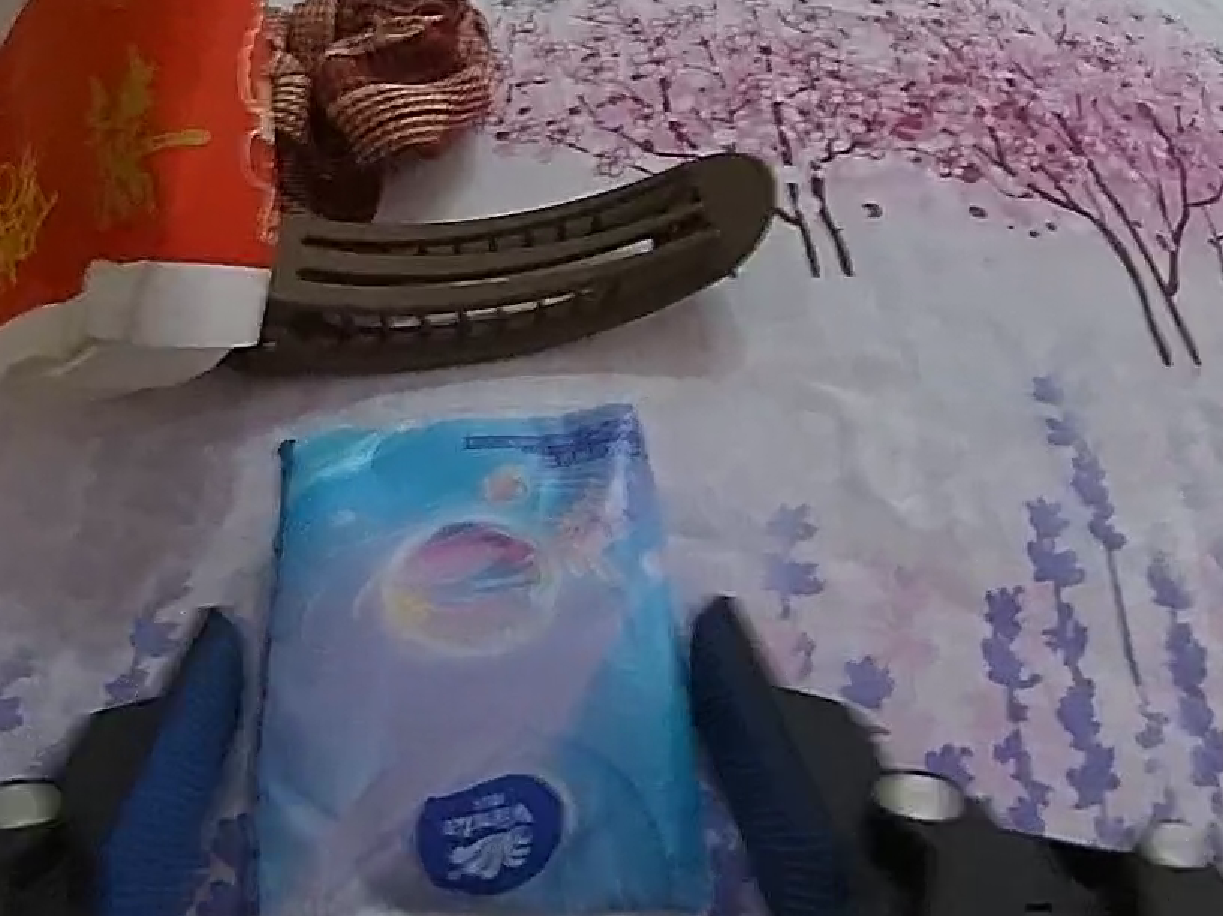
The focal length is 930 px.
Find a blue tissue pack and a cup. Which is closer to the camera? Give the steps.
Blue tissue pack: pixel (476, 764), depth ≈ 10.0 cm
Cup: pixel (127, 216), depth ≈ 13.0 cm
Comparison: 10.0 < 13.0
Closer to the camera: blue tissue pack
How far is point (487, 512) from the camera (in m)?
0.122
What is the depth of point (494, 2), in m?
0.255
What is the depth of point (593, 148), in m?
0.203
